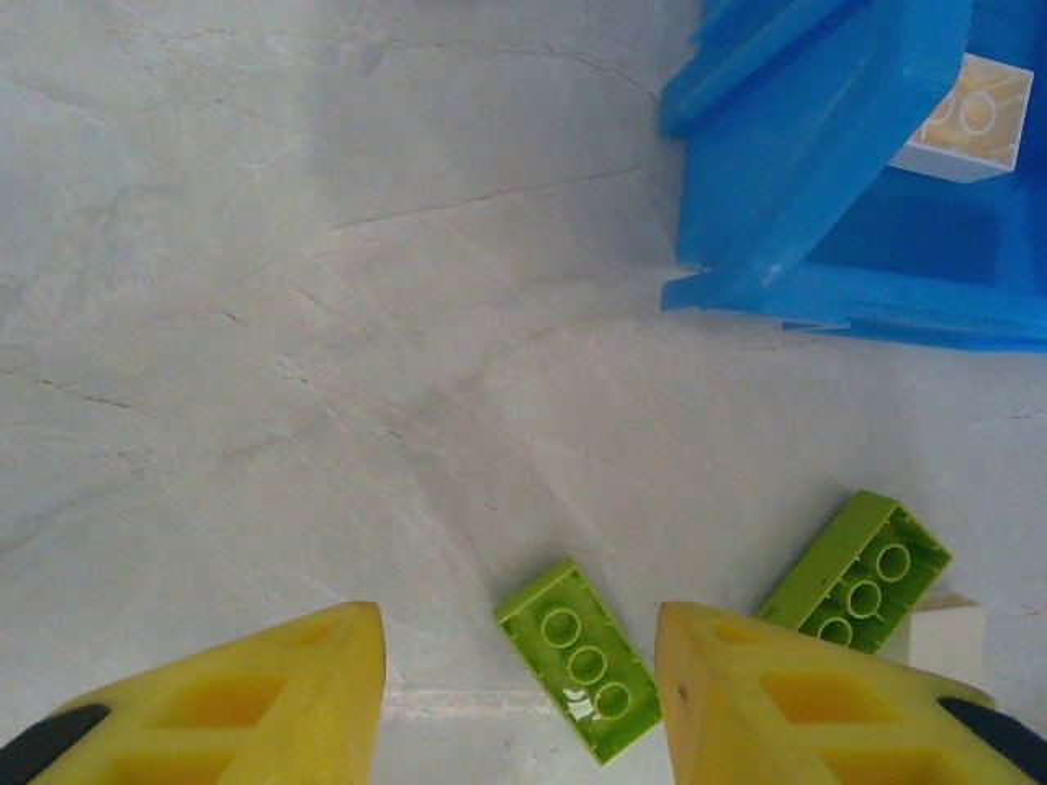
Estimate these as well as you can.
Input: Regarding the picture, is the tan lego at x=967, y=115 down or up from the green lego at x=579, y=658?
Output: Up.
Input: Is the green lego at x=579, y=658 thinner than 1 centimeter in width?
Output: No.
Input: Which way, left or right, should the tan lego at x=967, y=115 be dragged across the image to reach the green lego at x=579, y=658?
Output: Left.
